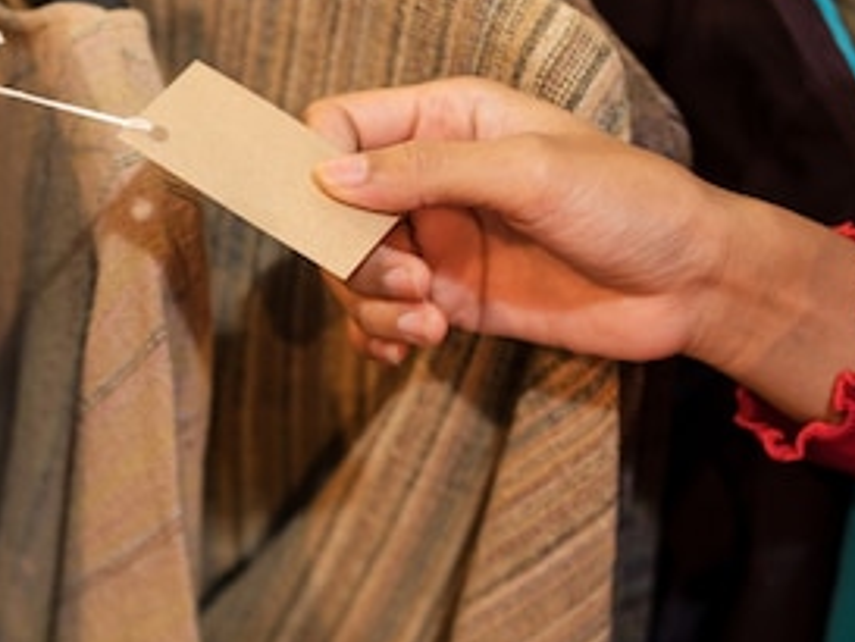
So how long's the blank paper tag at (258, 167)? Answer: 9.3 cm
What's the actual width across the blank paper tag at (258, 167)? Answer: 4.0 cm
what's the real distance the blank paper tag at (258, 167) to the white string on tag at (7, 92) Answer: 9.3 cm
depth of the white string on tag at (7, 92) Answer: 88.7 cm
